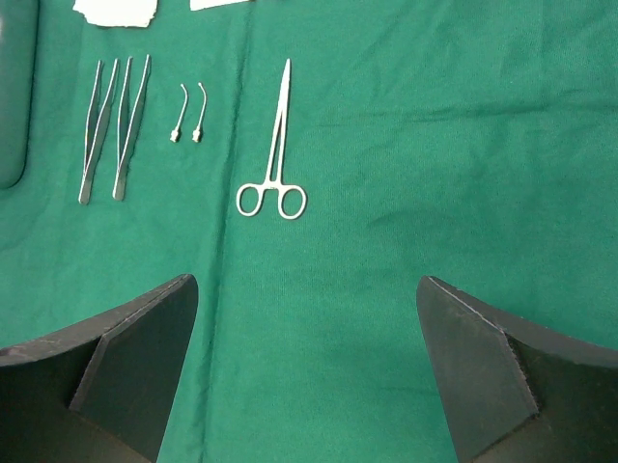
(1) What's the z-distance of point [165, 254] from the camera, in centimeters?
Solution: 31.6cm
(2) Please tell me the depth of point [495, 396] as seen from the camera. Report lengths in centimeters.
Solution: 8.4cm
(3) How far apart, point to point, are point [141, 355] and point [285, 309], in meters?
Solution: 0.181m
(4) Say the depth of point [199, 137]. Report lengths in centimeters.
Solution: 31.5cm
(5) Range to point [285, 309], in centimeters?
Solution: 27.9cm
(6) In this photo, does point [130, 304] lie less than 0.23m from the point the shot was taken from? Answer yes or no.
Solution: Yes
